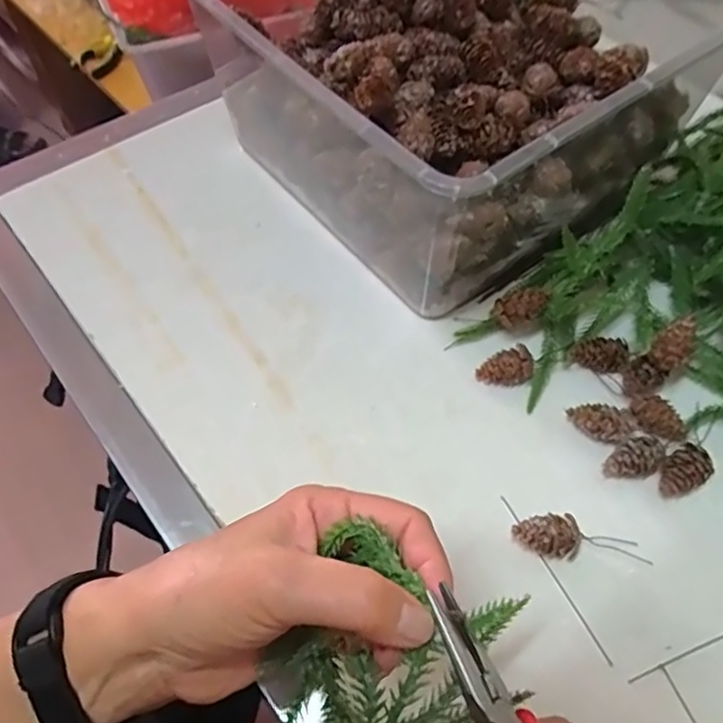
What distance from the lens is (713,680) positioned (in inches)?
12.71

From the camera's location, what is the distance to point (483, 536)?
1.183ft

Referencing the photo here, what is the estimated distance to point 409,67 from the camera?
0.434 metres

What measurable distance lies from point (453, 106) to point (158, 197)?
250 millimetres

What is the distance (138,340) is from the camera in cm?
43.2

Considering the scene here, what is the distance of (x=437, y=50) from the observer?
0.434 meters

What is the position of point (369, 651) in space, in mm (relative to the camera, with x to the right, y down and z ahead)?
(3, 105, 232)

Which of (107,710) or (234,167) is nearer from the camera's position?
(107,710)

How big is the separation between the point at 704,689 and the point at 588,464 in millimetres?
127

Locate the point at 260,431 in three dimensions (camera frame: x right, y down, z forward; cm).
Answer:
(-6.3, 4.4, 40.1)

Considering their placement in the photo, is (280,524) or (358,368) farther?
(358,368)

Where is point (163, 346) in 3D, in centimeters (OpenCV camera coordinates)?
(-13.3, -1.0, 42.8)

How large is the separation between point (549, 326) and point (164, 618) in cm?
31.6

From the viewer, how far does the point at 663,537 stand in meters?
0.364

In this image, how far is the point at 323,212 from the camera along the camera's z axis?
1.558 feet

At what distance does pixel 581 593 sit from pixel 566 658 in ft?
0.115

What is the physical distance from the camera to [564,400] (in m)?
0.409

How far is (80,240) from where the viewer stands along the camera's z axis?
0.471m

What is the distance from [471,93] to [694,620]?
33.0 cm

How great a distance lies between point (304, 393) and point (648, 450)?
0.211 meters

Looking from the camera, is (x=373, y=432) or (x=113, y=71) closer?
(x=373, y=432)

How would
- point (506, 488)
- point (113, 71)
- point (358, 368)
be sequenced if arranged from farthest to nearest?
point (113, 71) > point (358, 368) > point (506, 488)

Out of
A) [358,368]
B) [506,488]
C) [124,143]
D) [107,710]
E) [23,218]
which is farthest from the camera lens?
[124,143]
